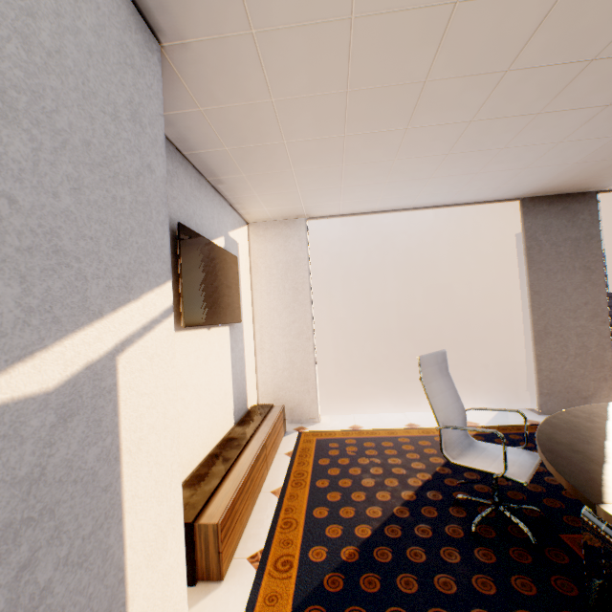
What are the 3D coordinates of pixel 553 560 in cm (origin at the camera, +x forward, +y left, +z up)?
(181, -146, -151)

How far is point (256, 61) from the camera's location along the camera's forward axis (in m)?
1.74

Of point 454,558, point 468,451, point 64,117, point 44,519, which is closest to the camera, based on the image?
point 44,519

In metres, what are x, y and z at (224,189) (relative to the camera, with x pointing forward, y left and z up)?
(3.40, 0.91, 1.29)

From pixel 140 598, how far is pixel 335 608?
1011 mm

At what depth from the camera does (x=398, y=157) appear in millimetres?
2926

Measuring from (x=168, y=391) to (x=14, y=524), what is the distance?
73 cm

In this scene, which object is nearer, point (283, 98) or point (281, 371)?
point (283, 98)

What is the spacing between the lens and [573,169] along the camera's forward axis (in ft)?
11.3

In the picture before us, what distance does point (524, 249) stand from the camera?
4.26m

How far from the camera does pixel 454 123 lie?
245cm

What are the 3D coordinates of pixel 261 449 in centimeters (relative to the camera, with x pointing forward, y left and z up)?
(284, 41, -134)

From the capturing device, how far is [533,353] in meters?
4.22

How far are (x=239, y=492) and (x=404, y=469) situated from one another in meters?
1.65

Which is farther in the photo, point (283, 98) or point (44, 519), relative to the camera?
point (283, 98)

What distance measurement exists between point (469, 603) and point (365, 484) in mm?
1205

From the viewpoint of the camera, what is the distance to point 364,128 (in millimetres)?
2436

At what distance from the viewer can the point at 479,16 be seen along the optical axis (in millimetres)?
1554

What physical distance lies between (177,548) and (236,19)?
256 cm

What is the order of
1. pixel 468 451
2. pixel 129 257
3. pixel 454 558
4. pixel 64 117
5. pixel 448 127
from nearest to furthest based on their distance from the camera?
1. pixel 64 117
2. pixel 129 257
3. pixel 454 558
4. pixel 468 451
5. pixel 448 127

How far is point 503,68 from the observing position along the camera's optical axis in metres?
1.90

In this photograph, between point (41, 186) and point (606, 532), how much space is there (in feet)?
7.41

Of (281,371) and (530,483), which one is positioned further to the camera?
(281,371)
